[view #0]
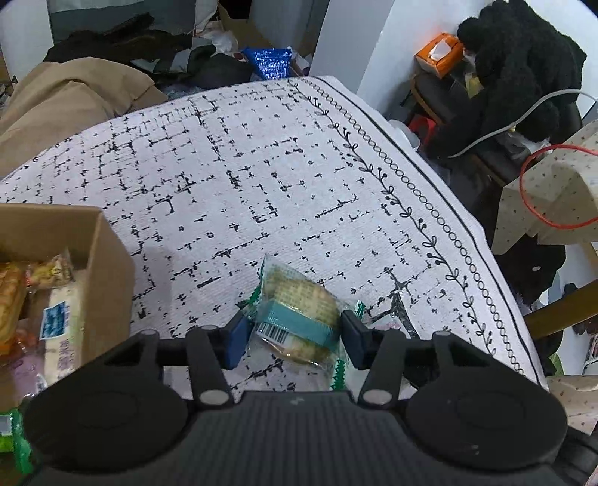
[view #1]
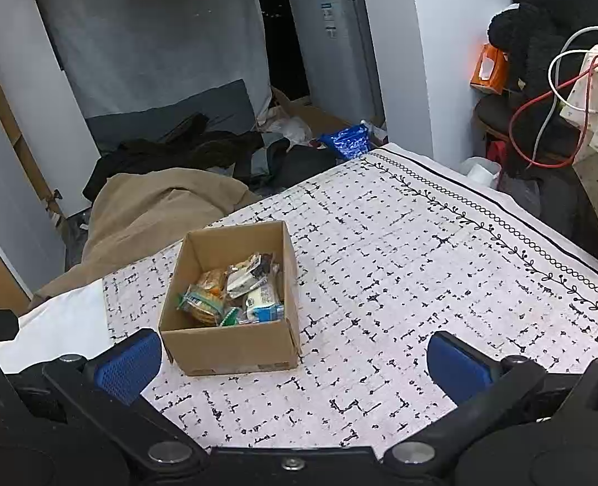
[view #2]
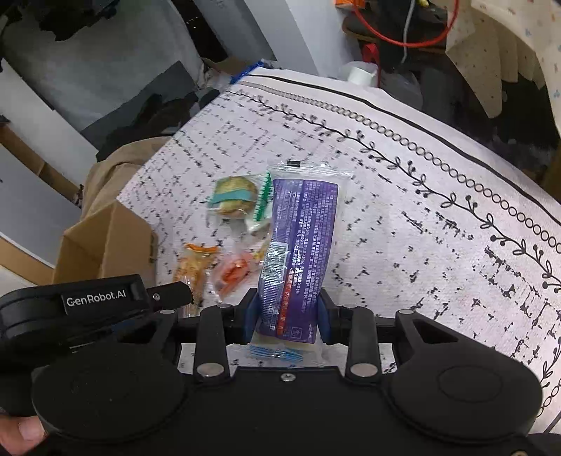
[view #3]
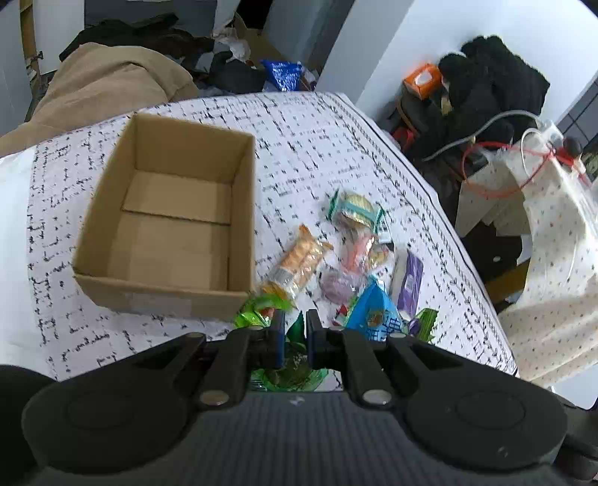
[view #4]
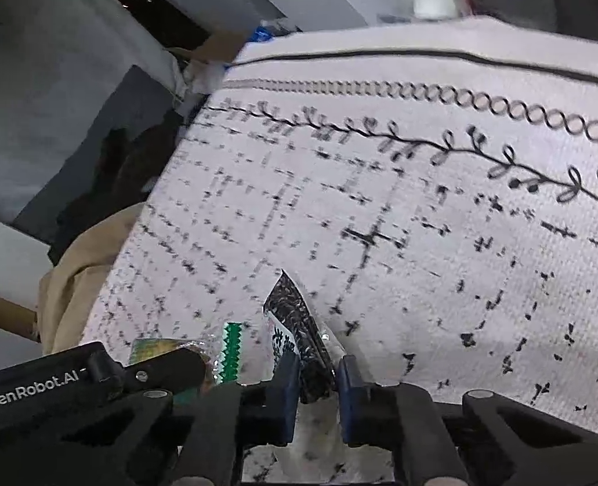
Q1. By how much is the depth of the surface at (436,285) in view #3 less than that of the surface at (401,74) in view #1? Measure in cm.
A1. 72.2 cm

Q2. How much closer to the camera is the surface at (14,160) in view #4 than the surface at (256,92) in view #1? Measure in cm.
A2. 65.3 cm

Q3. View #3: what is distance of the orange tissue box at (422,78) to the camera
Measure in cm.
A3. approx. 80.9 cm

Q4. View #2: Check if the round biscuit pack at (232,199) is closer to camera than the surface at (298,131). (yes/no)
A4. yes

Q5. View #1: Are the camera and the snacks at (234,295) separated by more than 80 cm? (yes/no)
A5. no

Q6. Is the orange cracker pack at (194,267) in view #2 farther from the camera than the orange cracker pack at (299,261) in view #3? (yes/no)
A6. no

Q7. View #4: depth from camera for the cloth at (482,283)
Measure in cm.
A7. approx. 18.6 cm

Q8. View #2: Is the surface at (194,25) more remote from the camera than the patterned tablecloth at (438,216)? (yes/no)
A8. yes

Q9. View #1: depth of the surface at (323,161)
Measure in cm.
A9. approx. 169.4 cm

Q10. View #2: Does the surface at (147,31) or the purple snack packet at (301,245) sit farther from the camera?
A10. the surface at (147,31)

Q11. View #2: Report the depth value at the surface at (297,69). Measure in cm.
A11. approx. 84.8 cm

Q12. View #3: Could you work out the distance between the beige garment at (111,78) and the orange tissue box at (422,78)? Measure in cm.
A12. approx. 100.6 cm

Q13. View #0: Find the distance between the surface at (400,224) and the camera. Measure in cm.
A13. approx. 27.5 cm

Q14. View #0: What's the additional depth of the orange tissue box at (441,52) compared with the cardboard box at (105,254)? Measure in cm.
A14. approx. 42.5 cm

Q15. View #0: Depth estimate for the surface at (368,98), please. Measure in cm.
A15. approx. 72.0 cm

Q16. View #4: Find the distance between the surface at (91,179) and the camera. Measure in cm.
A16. approx. 169.2 cm

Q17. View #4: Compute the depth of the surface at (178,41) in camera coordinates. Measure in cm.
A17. approx. 171.0 cm

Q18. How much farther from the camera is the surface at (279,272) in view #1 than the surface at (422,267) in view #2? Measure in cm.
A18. 44.2 cm

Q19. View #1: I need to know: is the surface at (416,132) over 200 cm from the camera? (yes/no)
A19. no

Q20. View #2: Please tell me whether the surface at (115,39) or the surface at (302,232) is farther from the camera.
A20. the surface at (115,39)

